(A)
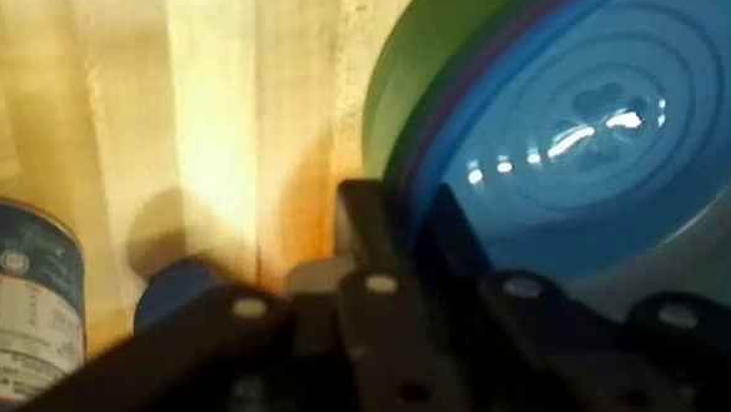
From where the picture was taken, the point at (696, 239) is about 231 mm away.
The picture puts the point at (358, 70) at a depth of 301 mm.
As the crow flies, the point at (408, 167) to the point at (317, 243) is 204 mm.
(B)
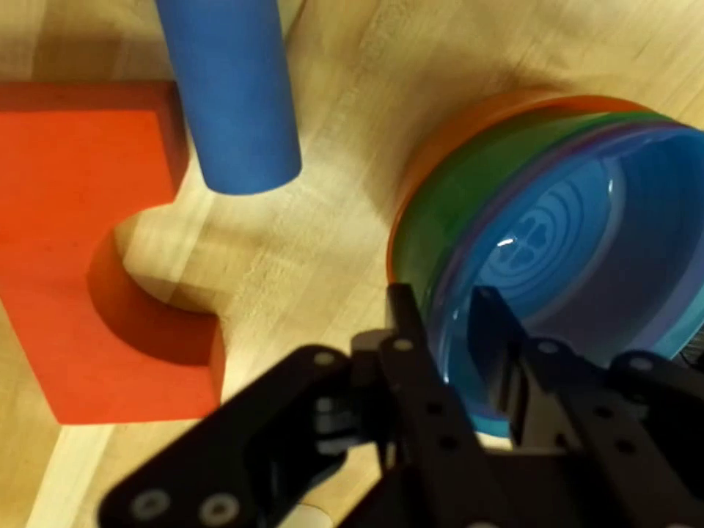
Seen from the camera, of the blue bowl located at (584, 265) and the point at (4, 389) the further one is the point at (4, 389).
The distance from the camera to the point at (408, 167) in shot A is 156 mm.
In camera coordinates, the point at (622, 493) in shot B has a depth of 75 mm.
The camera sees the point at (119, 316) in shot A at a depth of 362 mm.
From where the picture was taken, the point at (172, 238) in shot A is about 338 mm away.
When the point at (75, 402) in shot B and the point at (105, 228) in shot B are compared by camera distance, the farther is the point at (75, 402) in shot B.
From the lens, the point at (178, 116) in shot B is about 205 mm away.
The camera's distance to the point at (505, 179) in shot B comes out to 151 mm.
